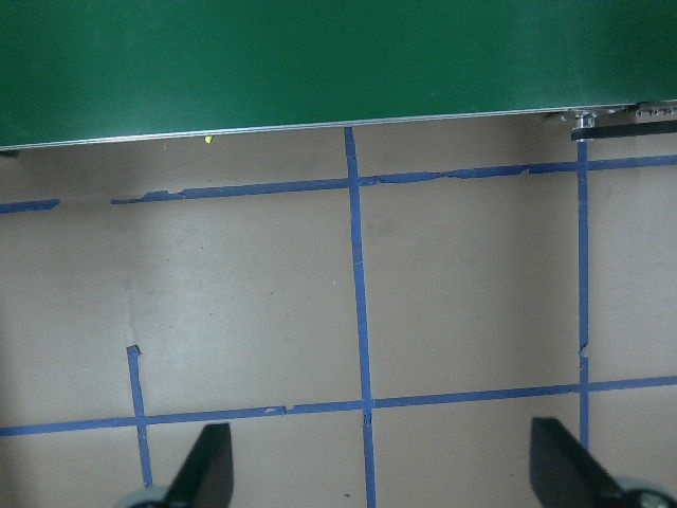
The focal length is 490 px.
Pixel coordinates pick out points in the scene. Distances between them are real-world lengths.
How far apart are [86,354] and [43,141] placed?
0.228 m

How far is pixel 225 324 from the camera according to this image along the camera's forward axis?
52.3 cm

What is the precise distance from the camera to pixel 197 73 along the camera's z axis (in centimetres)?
42.2

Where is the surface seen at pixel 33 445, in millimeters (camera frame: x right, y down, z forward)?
(-340, 211, 535)

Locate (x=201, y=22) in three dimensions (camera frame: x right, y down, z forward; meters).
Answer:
(-0.121, -0.197, 0.419)

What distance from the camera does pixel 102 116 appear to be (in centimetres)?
42.5

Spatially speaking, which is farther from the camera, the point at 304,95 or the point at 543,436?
the point at 304,95

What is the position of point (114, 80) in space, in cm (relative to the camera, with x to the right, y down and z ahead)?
(-19.7, -14.9, 42.3)

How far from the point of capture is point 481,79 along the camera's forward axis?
42.7 centimetres

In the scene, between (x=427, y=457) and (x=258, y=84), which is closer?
(x=258, y=84)

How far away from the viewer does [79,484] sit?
1.779 feet

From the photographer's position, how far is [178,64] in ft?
1.383

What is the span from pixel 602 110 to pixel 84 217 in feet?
1.686

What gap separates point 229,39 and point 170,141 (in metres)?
0.131

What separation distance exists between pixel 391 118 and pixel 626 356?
37.1 centimetres

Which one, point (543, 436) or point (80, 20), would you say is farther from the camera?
point (80, 20)

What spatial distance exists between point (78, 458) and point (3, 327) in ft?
0.540

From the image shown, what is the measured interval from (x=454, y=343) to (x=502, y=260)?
0.103 m

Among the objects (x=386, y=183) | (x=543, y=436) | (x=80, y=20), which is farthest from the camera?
(x=386, y=183)

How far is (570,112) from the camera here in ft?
1.491

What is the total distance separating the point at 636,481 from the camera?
555mm

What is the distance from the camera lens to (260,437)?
1.770 ft

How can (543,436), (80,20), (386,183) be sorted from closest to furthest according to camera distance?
(543,436) < (80,20) < (386,183)
